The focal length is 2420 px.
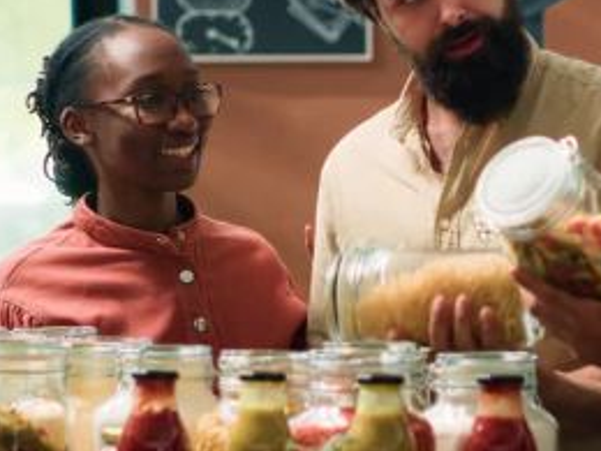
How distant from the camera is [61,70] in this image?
3.32m

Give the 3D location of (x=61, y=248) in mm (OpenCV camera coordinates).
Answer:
(-318, 31, 3247)

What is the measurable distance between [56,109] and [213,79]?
268cm

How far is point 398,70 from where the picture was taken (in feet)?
19.8

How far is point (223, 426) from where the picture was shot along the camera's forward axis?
7.56 ft

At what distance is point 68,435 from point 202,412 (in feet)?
0.44

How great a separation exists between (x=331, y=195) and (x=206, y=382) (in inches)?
33.5

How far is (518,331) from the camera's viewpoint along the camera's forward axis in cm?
251

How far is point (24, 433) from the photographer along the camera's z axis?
2387 mm

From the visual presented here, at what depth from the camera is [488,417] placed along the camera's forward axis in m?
2.24

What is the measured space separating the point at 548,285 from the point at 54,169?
1.27 metres

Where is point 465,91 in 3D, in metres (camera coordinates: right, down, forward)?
(0.21, -0.17, 3.06)

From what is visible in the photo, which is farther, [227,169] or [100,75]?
[227,169]

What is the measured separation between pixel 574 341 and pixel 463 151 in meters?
0.76

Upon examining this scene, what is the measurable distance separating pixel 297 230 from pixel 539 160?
12.0 ft

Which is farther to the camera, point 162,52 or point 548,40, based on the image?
point 548,40

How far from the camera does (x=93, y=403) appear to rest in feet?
8.23

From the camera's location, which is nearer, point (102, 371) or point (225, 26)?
point (102, 371)

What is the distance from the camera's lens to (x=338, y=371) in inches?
90.2

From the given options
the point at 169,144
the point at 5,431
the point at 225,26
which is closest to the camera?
the point at 5,431

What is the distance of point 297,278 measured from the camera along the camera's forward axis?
19.9ft

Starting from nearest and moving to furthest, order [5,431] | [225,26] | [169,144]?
[5,431]
[169,144]
[225,26]

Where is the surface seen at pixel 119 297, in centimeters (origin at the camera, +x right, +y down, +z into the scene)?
(-24, 9, 319)
